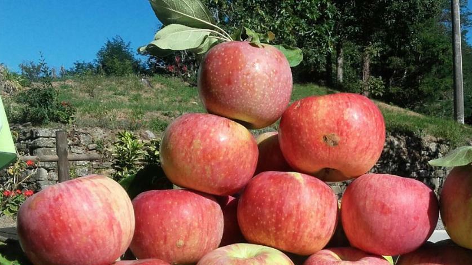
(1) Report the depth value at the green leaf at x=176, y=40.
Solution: 721 millimetres
